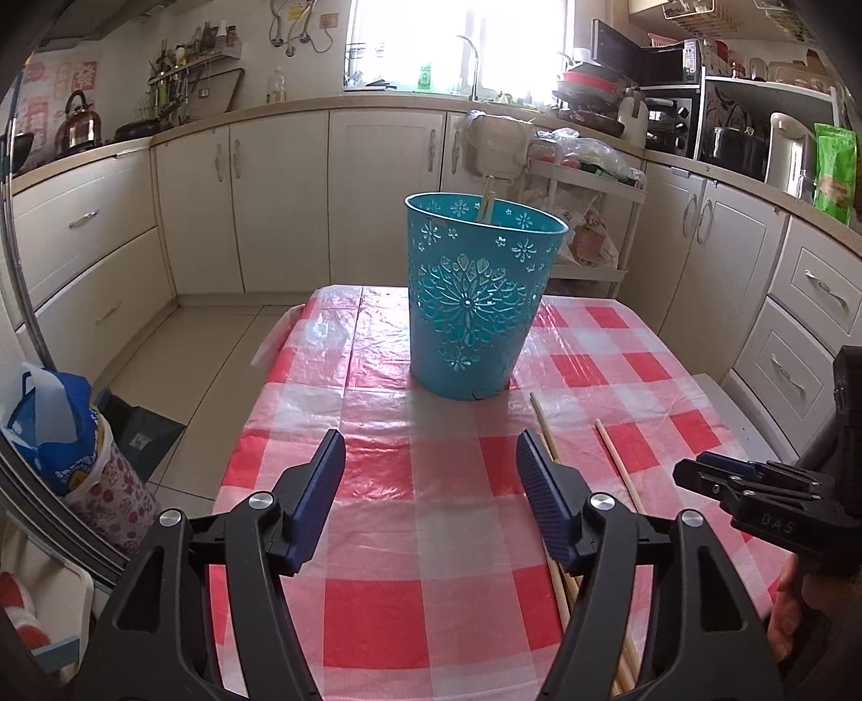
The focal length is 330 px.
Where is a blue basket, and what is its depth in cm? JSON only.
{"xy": [477, 278], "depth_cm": 21.8}
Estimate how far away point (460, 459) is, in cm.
24.2
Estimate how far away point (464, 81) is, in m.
1.190
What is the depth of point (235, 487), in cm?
18.9
